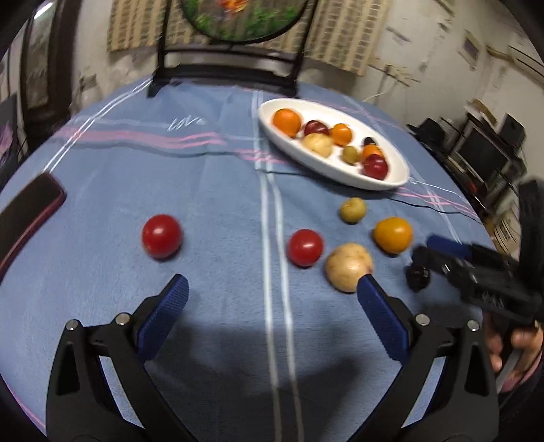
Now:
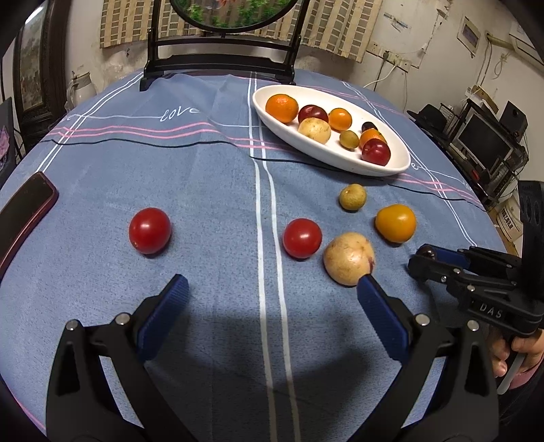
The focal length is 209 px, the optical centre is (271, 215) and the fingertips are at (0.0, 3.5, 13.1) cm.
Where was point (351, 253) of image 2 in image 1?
[351, 262]
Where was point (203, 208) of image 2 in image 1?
[213, 216]
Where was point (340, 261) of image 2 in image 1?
[341, 269]
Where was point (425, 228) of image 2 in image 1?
[421, 240]
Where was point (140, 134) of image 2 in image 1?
[149, 142]
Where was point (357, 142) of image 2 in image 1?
[358, 157]
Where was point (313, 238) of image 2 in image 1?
[316, 248]
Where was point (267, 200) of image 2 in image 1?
[272, 211]
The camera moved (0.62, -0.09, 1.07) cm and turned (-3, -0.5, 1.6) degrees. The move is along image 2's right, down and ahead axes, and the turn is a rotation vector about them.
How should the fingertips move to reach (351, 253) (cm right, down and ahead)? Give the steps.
In image 1: (351, 262)
Lens distortion: small
With the camera's turn undone = (351, 262) rotated by (3, 0.5, -1.6) degrees = (353, 249)
Disparity in y = 249 − 253 = -4 px, too small to triangulate
Estimated depth ≈ 13.4 cm
Right of the camera ≈ 5.5 cm
Down from the camera ≈ 2.6 cm
From the fingertips = (right, down, depth) − fingertips = (5.5, 2.6, 13.4) − (0.0, 3.5, 13.1) = (5.5, -0.9, 0.3) cm
Is that point where the fingertips would close? no
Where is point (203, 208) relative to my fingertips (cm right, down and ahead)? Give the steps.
In image 1: (213, 216)
Lens distortion: small
With the camera's turn undone = (213, 216) rotated by (3, 0.5, -1.6) degrees = (215, 207)
Disparity in x = 215 − 203 = 12 px
Pixels from centre = 215 − 271 = -56 px
Depth = (focal length × move right − pixels from centre × move ahead) ÷ disparity = (209 × 0.62 − (-56) × 1.07) ÷ 12 = (129.58 − (-59.92)) ÷ 12 = 189.5 ÷ 12 = 15.8 cm
Right of the camera ≈ -5.3 cm
Down from the camera ≈ -0.6 cm
From the fingertips = (right, down, depth) − fingertips = (-5.3, -0.6, 15.8) − (0.0, 3.5, 13.1) = (-5.3, -4.1, 2.7) cm
Is that point where the fingertips would close? no
